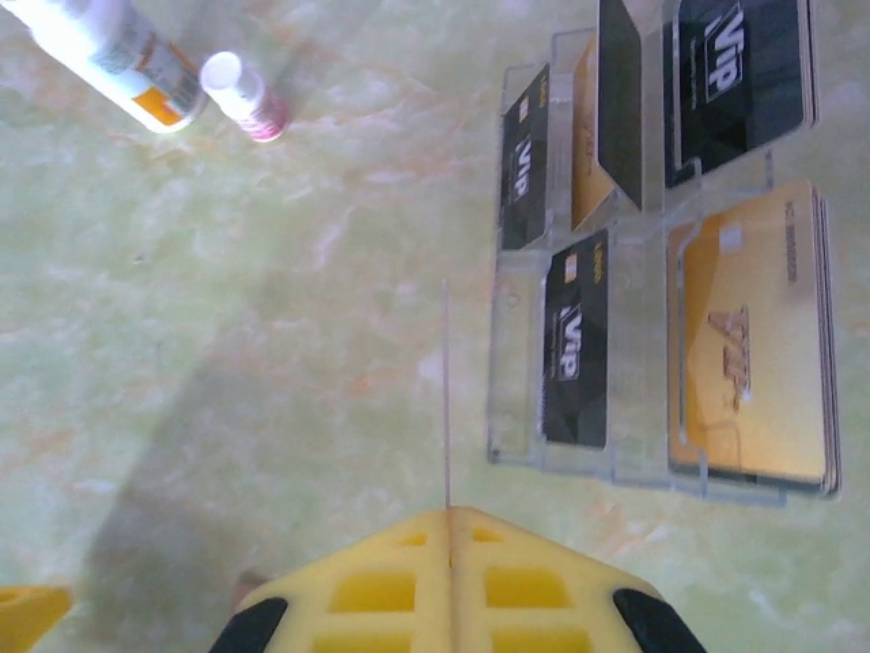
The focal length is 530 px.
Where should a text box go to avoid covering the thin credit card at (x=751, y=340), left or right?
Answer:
left
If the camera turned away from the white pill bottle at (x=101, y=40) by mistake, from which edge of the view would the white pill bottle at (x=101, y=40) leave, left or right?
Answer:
left
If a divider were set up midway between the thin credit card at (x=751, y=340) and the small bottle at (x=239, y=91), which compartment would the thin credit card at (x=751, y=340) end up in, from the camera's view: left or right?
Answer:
right
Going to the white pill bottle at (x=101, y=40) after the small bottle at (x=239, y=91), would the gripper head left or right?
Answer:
left
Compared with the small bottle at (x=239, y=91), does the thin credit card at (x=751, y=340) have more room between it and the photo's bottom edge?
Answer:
no
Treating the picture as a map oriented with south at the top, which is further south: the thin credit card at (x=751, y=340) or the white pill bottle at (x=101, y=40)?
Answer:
the white pill bottle
